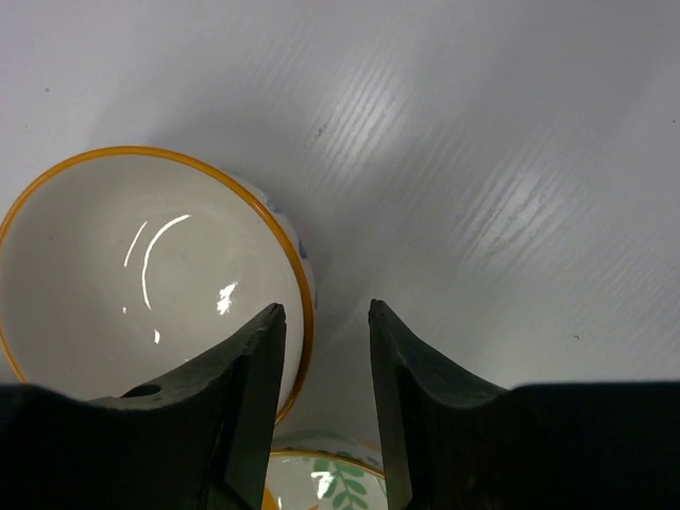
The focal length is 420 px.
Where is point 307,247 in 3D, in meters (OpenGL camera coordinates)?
(-0.014, 0.005, -0.176)

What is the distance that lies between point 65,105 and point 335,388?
168 mm

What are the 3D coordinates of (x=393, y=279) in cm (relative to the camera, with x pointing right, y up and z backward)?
(2.1, -0.9, -17.5)

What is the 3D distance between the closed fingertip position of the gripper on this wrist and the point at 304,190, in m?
0.053

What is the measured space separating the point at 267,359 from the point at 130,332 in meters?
0.109

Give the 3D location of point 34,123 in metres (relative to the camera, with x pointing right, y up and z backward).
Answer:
(-0.132, 0.058, -0.179)

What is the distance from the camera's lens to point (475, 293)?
0.173 metres

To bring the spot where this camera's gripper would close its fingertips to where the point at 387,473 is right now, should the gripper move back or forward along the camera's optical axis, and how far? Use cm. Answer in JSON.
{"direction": "back", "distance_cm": 4.8}

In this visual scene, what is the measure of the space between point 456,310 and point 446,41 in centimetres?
10.5

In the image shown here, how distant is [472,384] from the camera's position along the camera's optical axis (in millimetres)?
77

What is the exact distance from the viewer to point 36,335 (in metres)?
0.152

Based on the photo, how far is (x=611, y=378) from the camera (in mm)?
173

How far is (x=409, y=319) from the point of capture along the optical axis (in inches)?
7.00

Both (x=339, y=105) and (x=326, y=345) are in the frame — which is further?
(x=326, y=345)

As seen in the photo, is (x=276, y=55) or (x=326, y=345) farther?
(x=326, y=345)

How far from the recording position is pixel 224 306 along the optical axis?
0.185 metres

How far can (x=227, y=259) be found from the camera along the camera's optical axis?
18.1 cm

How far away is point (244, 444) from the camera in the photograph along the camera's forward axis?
87 mm

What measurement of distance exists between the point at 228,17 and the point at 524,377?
0.189m

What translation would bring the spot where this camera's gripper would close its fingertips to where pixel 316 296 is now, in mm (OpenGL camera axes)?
(-6, 3, -29)

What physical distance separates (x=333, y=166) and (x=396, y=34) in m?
0.054

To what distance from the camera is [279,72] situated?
16.4cm

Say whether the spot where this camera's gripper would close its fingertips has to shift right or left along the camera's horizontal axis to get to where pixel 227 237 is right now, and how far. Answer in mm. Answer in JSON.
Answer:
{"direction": "left", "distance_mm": 44}

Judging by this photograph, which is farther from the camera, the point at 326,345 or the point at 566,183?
the point at 326,345
